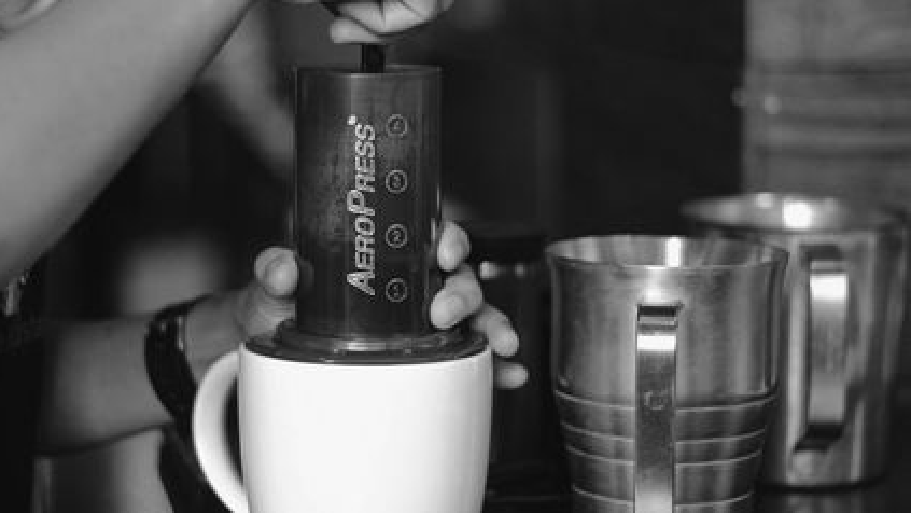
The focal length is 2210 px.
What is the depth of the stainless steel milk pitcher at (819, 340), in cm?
119.9
